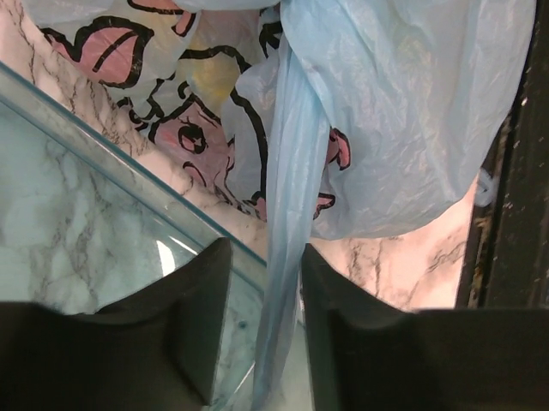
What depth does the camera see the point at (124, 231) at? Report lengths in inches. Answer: 9.5 inches
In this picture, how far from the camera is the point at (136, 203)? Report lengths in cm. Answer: 24.0 centimetres
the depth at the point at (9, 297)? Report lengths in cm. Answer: 23.3 centimetres
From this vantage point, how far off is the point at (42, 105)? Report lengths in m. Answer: 0.150 metres
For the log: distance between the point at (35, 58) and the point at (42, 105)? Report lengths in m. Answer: 0.104 metres
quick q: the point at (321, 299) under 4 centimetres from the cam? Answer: No
